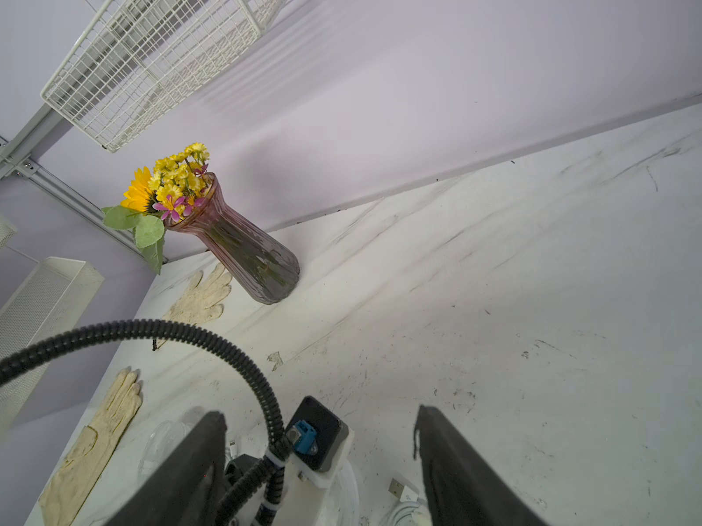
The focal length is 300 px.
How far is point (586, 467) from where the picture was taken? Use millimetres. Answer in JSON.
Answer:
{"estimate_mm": 263}
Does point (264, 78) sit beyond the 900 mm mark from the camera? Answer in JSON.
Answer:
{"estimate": false}
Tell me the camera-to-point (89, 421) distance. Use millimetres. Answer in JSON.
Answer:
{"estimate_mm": 578}
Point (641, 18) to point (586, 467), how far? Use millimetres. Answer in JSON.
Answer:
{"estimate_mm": 433}
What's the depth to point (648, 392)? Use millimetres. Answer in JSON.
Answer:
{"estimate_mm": 272}
